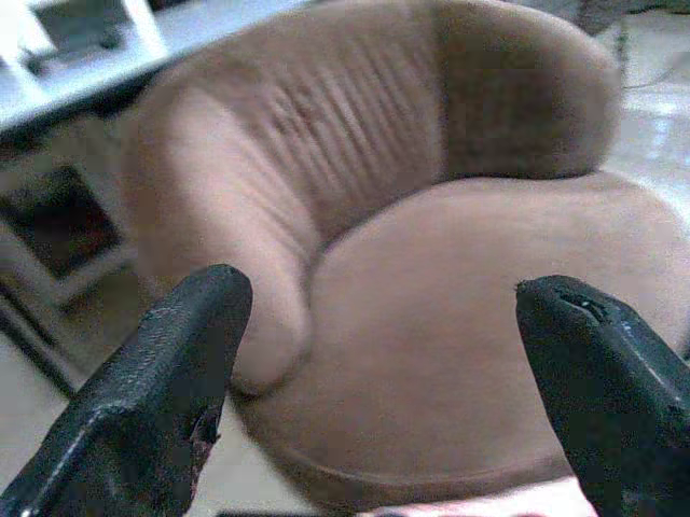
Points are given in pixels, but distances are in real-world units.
distance between the spot at column 218, row 84 and the spot at column 546, row 354 - 27.9 in
the spot at column 229, row 327 range from camera - 3.5 in
the spot at column 173, row 438 z distance from camera - 2.6 in
the spot at column 546, row 354 range from camera - 3.6 in
distance between the spot at column 229, row 327 and the spot at column 555, row 130 - 33.8 in
the spot at column 339, row 268 observed depth - 29.8 in
farther from viewpoint the spot at column 218, row 84 vs the spot at column 555, row 130 - The spot at column 555, row 130
